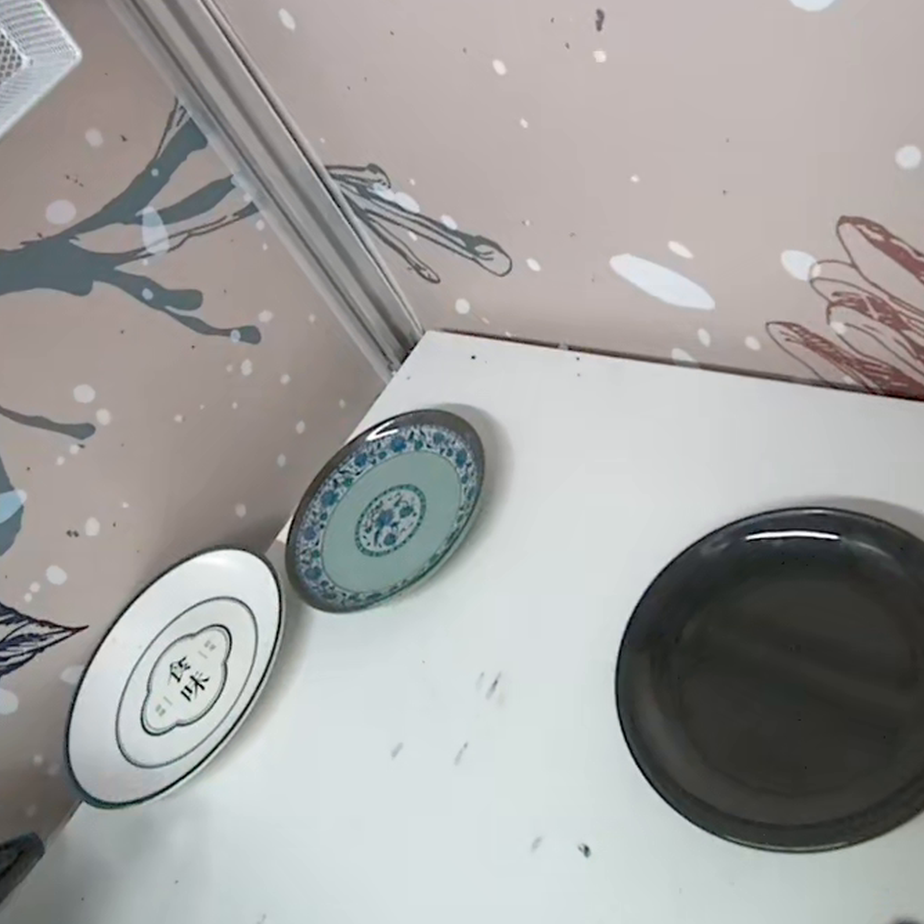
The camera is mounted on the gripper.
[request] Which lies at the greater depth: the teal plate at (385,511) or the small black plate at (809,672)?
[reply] teal plate
